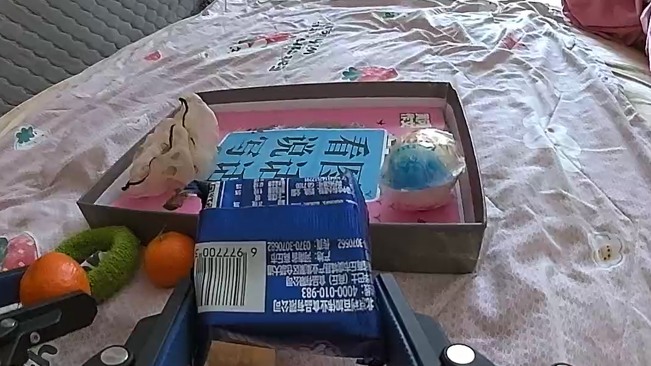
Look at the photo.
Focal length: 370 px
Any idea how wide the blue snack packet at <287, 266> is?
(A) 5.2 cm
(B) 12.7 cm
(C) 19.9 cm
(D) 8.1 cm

(A) 5.2 cm

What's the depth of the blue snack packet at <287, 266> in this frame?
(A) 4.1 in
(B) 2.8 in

(A) 4.1 in

